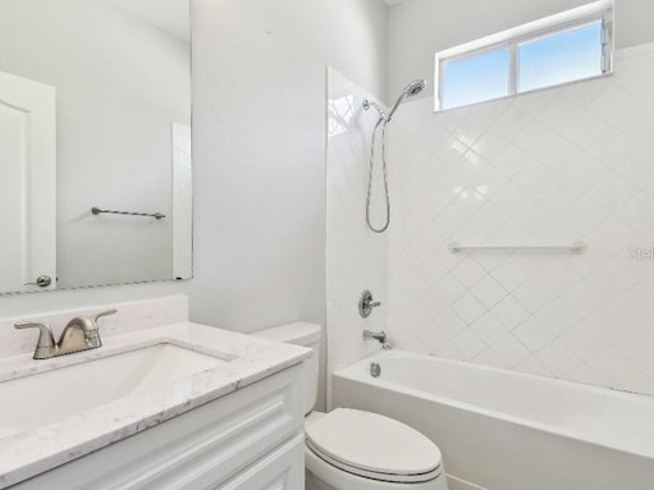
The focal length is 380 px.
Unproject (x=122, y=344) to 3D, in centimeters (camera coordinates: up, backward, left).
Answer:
(-26, -95, 54)

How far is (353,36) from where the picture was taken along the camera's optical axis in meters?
2.25

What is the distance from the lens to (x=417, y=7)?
8.41 feet

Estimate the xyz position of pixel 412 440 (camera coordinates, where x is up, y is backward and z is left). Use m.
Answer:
(-0.71, -1.38, -0.30)

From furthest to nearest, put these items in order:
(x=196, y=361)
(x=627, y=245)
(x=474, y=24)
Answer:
(x=474, y=24), (x=627, y=245), (x=196, y=361)

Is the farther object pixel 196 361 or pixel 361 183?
pixel 361 183

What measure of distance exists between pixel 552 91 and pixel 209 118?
187cm

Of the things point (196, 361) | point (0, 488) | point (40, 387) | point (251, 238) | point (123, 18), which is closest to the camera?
point (0, 488)

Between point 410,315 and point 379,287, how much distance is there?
0.93 ft

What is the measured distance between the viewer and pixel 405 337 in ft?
8.41

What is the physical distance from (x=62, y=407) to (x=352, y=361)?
1605 mm

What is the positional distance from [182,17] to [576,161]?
2.00 meters

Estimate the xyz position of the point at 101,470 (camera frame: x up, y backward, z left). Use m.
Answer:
(-0.32, -0.50, 0.32)

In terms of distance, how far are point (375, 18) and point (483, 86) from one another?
81 cm

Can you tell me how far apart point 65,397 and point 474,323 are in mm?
2127

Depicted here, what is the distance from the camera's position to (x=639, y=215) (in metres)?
1.96

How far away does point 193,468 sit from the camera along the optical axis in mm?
642

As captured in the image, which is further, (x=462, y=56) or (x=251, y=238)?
(x=462, y=56)

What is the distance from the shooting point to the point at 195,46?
4.25 feet

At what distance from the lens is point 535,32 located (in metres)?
2.31

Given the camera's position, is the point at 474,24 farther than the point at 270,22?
Yes

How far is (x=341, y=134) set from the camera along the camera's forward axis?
2.10 metres

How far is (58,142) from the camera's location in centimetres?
95
